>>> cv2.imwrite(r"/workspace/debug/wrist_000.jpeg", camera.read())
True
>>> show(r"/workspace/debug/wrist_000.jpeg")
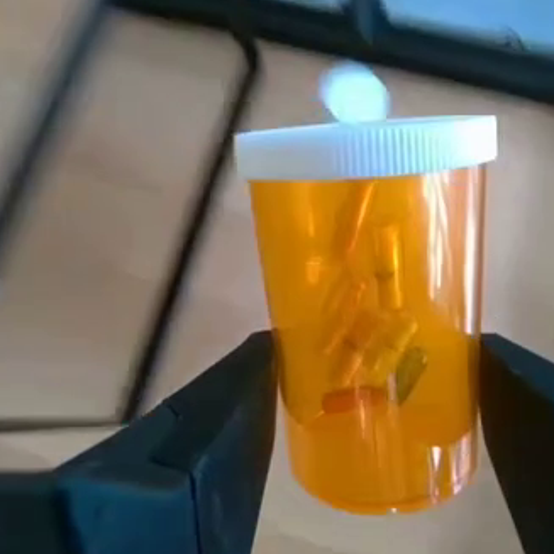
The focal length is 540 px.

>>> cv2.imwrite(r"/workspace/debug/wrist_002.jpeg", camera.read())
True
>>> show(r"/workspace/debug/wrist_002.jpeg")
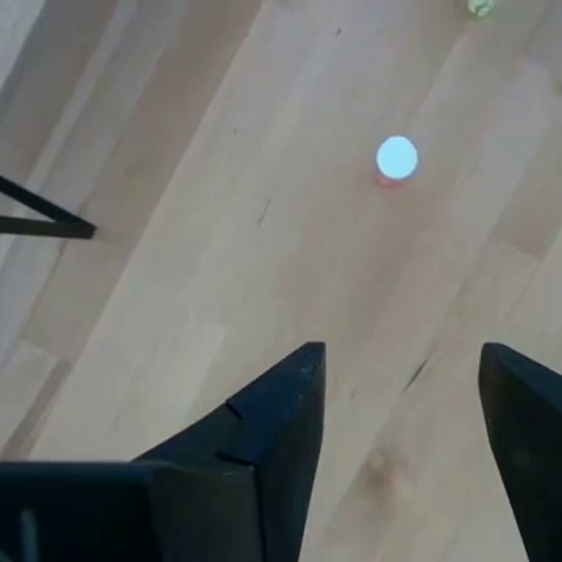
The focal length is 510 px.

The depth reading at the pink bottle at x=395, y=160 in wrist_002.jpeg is 0.334 metres.
